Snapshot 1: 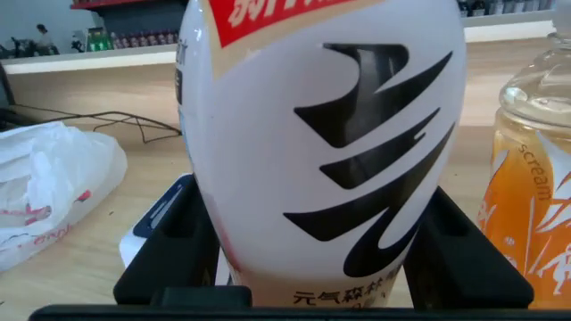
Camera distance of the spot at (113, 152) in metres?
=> 0.450 metres
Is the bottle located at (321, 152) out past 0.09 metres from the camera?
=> nope
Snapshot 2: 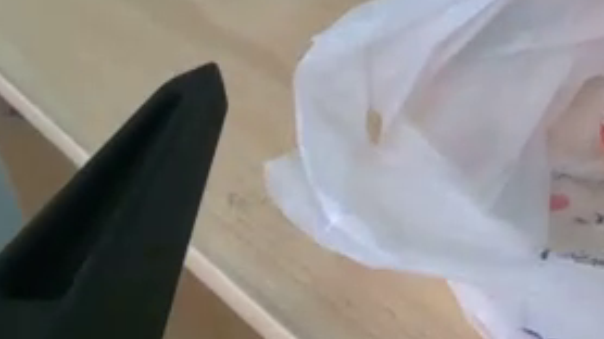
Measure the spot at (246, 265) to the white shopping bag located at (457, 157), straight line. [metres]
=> 0.106 metres
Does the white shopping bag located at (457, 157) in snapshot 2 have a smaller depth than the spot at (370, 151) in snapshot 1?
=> nope
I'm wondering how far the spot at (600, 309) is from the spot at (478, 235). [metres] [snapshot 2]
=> 0.054 metres
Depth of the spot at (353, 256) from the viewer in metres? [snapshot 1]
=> 0.073 metres
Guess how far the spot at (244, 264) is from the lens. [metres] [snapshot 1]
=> 0.080 metres
